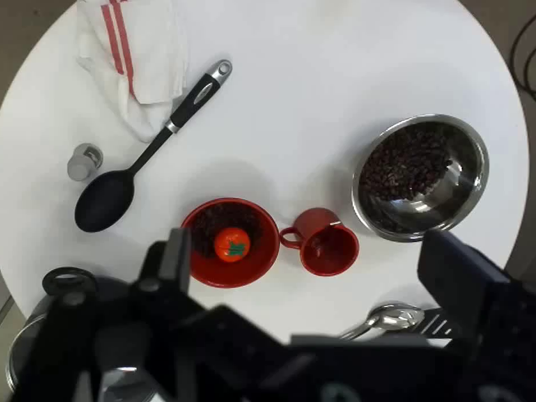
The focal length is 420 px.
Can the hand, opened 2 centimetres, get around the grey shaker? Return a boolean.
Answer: false
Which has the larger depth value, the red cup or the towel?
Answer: the red cup
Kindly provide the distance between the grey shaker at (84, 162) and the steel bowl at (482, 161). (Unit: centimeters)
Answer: 58.8 centimetres
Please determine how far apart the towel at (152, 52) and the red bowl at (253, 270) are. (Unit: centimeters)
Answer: 37.5 centimetres
